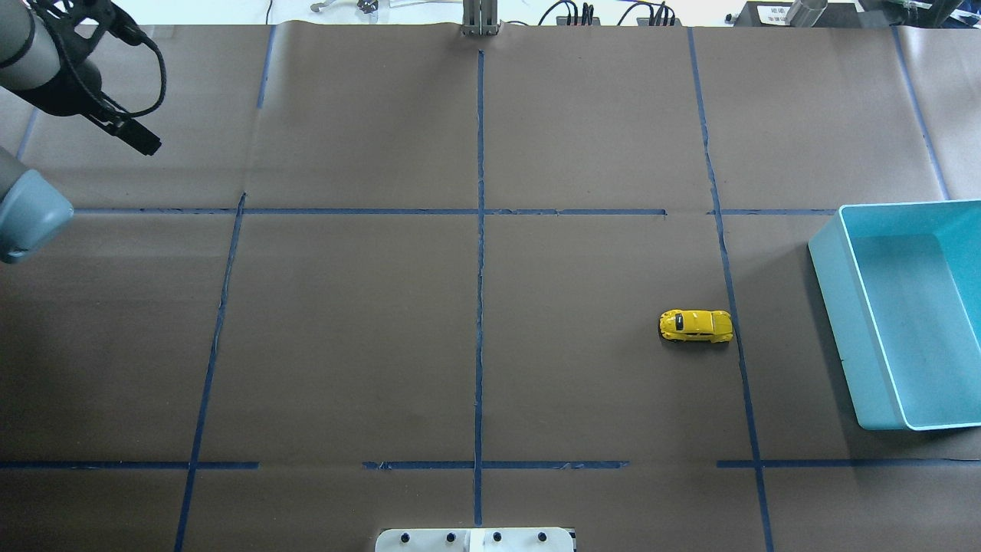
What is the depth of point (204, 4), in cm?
119.6
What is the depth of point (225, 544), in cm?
71.4
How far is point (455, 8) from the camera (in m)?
1.185
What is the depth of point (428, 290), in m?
0.850
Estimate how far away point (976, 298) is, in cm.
83.1
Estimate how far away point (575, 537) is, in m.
0.721
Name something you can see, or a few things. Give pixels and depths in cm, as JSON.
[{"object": "grey aluminium frame post", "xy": [480, 18], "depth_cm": 99.1}, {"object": "silver metal cylinder", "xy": [801, 13], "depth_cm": 107.6}]
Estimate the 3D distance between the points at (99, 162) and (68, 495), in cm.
54.4
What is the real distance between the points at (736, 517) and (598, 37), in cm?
85.4
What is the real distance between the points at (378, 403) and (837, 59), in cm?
104.5
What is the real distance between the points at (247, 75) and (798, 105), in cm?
101.4
